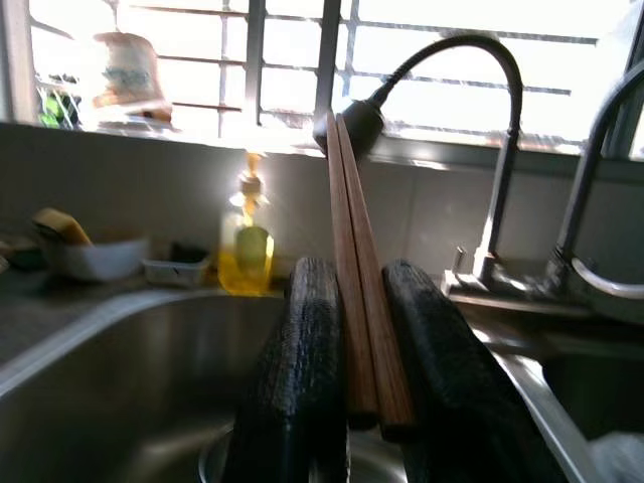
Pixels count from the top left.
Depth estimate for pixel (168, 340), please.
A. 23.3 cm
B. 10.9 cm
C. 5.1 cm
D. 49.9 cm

D

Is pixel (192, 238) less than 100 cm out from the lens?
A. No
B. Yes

B

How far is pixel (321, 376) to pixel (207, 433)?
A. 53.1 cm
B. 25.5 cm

A

